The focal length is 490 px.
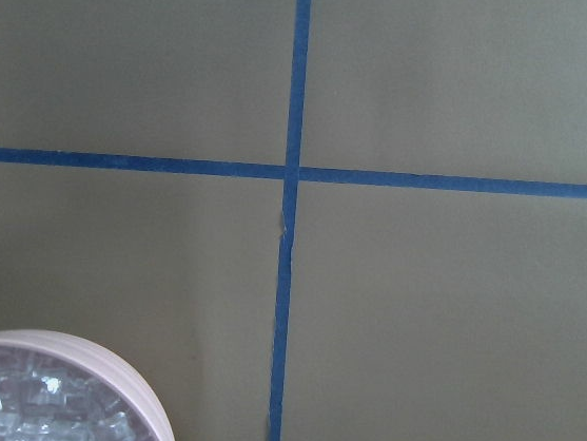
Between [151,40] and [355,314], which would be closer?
[151,40]

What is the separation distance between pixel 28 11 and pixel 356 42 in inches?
8.92

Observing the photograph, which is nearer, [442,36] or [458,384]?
[442,36]

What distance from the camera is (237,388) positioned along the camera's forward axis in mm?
363

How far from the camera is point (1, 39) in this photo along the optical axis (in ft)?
1.083

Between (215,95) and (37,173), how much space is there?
0.137 metres

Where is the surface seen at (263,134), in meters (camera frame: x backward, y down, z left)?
(-0.345, -0.061, 0.021)

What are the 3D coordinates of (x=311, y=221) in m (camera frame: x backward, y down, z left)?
(-0.353, 0.000, -0.013)

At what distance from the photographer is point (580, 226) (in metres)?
0.362

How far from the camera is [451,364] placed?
14.52 inches

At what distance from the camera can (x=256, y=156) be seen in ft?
1.135

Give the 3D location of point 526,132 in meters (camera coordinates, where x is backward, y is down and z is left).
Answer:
(-0.352, -0.064, -0.169)

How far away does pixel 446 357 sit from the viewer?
36.8cm

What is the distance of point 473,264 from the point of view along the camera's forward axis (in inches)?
14.23

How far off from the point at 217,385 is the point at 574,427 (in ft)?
0.911

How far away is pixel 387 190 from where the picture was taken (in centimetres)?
35.3

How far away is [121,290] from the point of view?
0.351 metres

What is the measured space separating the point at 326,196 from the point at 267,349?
0.397 feet

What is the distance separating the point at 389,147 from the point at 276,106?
86 millimetres

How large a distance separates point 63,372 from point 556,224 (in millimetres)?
350

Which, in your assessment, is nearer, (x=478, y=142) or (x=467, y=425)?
(x=478, y=142)
